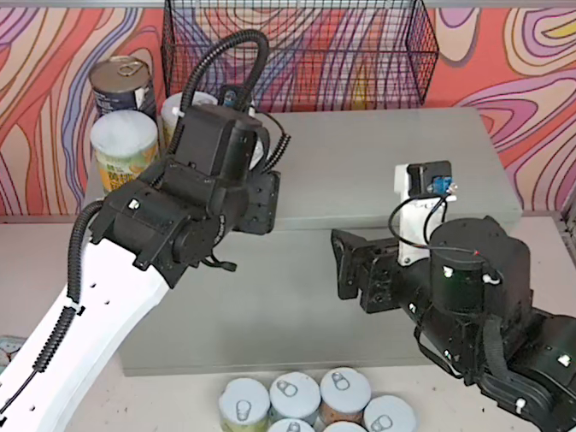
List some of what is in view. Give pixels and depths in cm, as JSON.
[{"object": "dark blue tin can", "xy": [118, 82], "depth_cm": 75.2}, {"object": "teal can pull tab", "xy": [294, 395], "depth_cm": 92.5}, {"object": "green can pull tab", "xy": [243, 403], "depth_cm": 91.1}, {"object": "orange pink can pull tab", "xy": [345, 389], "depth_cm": 92.8}, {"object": "teal can", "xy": [391, 421], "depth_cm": 89.9}]
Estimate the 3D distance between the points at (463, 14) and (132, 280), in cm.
78.0
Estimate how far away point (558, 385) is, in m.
0.449
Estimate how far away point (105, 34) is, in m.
0.993
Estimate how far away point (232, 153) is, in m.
0.541
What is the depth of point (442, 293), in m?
0.486
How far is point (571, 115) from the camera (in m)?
1.121
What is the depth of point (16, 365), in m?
0.467
